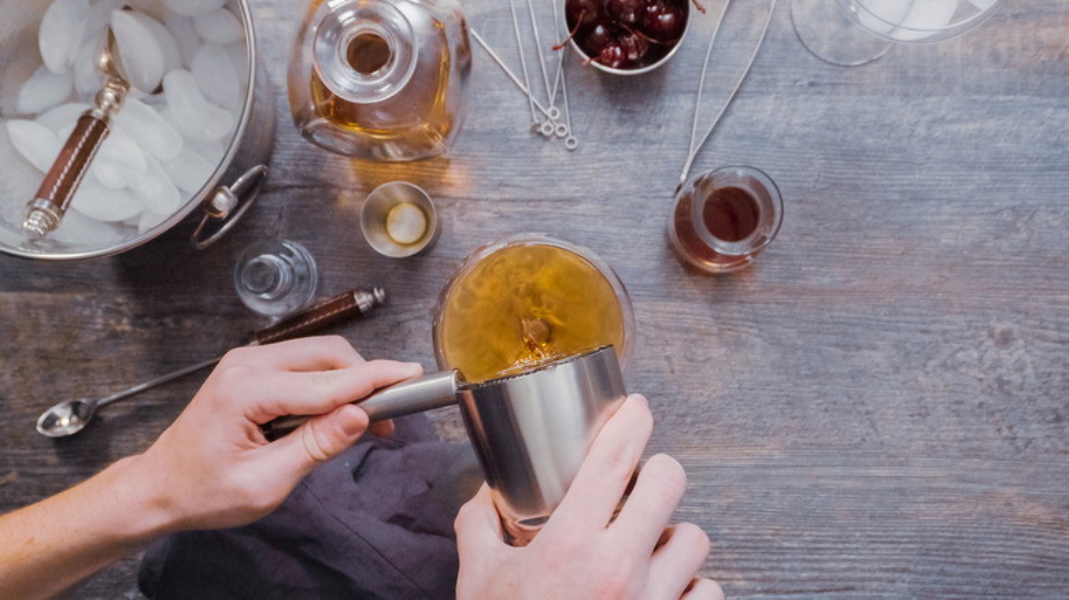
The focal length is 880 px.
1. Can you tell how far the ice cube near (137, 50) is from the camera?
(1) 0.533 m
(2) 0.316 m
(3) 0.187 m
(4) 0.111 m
(1) 0.533 m
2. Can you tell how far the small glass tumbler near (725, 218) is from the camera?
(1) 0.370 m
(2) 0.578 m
(2) 0.578 m
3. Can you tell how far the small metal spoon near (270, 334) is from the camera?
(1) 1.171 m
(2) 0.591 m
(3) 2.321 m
(2) 0.591 m
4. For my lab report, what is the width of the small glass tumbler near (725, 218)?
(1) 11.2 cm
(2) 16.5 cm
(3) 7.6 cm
(3) 7.6 cm
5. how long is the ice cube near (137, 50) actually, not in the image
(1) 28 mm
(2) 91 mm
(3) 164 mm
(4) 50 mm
(4) 50 mm
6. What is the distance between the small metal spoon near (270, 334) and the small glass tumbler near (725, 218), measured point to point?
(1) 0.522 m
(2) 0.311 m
(2) 0.311 m
